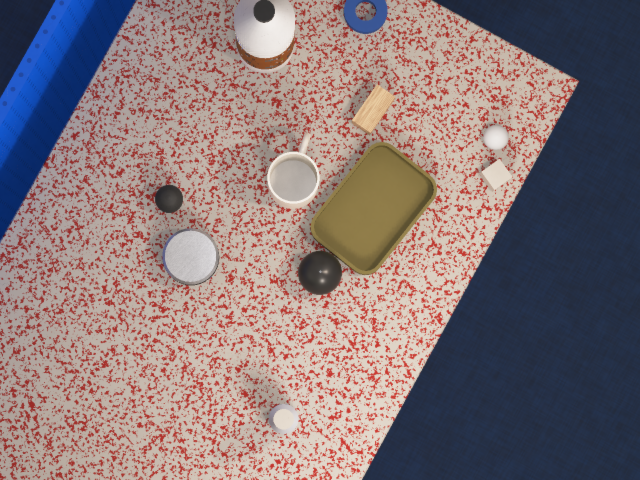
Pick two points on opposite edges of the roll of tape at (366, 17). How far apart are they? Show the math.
Real size ≈ 6.4 cm
Edges: (344, 17), (386, 17)
Size in pixels = 386 - 344 = 42 px
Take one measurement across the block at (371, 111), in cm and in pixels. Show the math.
Real size ≈ 7.0 cm
Edges: (360, 128), (386, 91)
Size in pixels = √((386 - 360)² + (128 - 91)²) = 45 px
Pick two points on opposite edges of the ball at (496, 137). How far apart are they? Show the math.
Real size ≈ 3.8 cm
Edges: (483, 137), (508, 137)
Size in pixels = 508 - 483 = 25 px
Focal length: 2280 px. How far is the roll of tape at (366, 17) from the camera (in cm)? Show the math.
Distance from the camera = focal length × real size / size in pixels = 2280 × 6.4 / 42 = 347.4 cm
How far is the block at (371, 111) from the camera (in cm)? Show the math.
Distance from the camera = focal length × real size / size in pixels = 2280 × 7.0 / 45 = 354.7 cm
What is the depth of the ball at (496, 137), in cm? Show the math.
Distance from the camera = focal length × real size / size in pixels = 2280 × 3.8 / 25 = 346.6 cm
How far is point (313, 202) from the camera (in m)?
3.46
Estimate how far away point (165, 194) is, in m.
3.42
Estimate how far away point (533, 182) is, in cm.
427.3
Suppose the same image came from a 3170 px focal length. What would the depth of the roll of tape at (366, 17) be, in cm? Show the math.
Distance from the camera = focal length × real size / size in pixels = 3170 × 6.4 / 42 = 483.0 cm
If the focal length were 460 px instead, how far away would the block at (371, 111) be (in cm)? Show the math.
Distance from the camera = focal length × real size / size in pixels = 460 × 7.0 / 45 = 71.6 cm
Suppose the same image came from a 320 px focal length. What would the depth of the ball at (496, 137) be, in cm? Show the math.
Distance from the camera = focal length × real size / size in pixels = 320 × 3.8 / 25 = 48.6 cm
